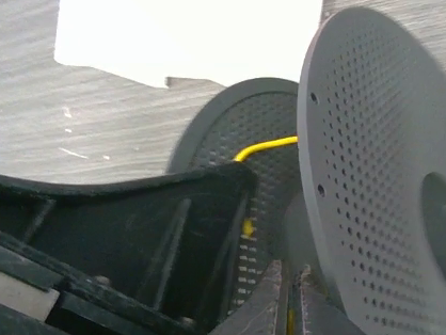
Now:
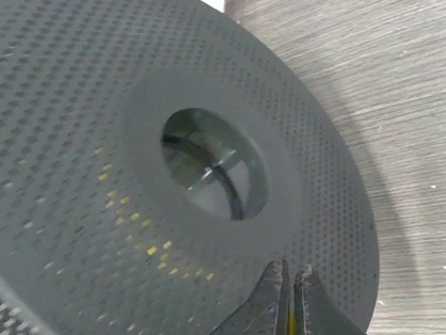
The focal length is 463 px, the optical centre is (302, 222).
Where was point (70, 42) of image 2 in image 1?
moved
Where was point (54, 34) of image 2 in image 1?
moved
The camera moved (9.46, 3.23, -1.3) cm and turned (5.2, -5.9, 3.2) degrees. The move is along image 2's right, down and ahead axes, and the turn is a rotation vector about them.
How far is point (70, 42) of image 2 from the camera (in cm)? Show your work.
In image 1: it moved, so can't triangulate
Depth ≈ 16.6 cm
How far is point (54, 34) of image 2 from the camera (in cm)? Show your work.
In image 1: it moved, so can't triangulate
Depth ≈ 16.3 cm
